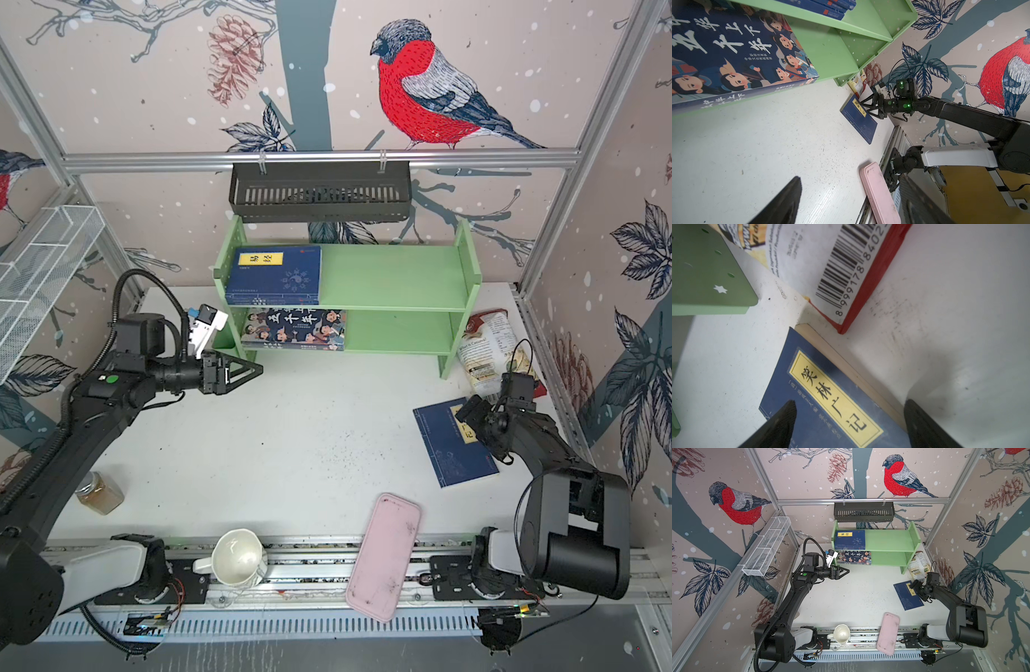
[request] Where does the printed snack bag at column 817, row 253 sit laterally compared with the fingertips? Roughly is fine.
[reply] 2 centimetres left
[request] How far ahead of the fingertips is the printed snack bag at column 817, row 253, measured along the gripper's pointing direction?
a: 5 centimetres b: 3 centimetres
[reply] b
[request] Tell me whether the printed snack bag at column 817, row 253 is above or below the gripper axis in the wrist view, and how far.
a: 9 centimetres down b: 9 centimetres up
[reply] b
